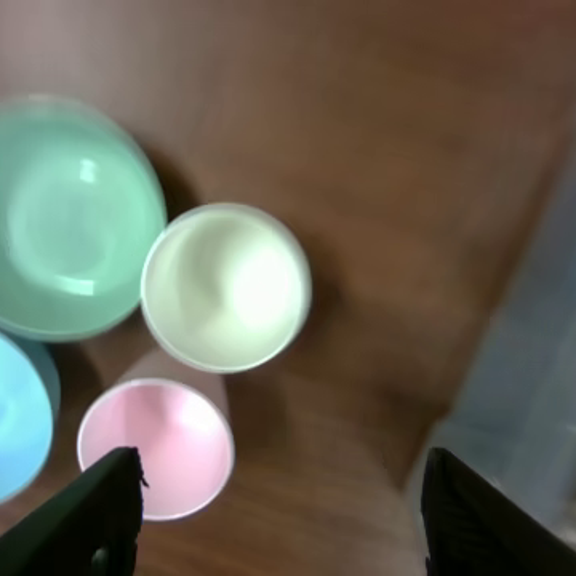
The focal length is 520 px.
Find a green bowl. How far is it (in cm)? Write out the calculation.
Location: (45, 205)
Opposite edges: (4, 328), (80, 104)
Apparent size = sqrt((80 - 4)^2 + (328 - 104)^2) = 237 px
Real size ≈ 13.6 cm
Depth = focal length * real size / apparent size = 520 * 13.6 / 237 = 29.8 cm
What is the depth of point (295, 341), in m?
0.339
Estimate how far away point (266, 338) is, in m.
0.272
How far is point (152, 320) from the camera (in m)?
0.245
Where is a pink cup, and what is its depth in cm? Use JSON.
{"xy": [159, 415], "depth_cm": 33.7}
